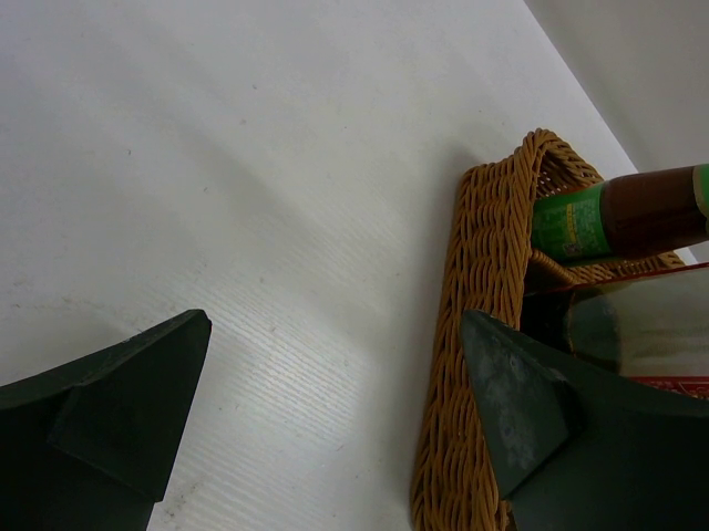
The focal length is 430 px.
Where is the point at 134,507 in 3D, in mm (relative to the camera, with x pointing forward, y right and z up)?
(99, -49, -55)

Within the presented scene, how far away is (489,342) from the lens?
0.122 metres

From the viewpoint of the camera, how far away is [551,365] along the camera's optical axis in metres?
0.092

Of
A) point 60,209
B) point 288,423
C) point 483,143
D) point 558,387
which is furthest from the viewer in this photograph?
point 483,143

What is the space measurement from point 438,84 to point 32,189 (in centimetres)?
28.4

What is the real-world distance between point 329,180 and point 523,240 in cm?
12.3

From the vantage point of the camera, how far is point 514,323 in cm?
24.5

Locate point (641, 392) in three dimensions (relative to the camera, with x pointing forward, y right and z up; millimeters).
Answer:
(76, 53, -22)

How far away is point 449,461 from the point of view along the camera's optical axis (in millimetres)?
241

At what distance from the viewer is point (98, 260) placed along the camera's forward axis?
0.182 meters

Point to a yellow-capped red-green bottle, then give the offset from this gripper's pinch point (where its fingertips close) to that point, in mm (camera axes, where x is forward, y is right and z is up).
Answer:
(620, 218), offset (102, 166, 48)

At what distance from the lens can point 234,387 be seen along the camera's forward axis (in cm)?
20.6

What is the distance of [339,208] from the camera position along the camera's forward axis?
0.856ft

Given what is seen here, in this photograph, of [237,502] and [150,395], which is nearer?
[150,395]

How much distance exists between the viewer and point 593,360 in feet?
0.773

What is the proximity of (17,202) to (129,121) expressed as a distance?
6.0cm

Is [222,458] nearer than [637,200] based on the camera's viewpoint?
Yes

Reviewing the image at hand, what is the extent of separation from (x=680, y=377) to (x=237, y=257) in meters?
0.225
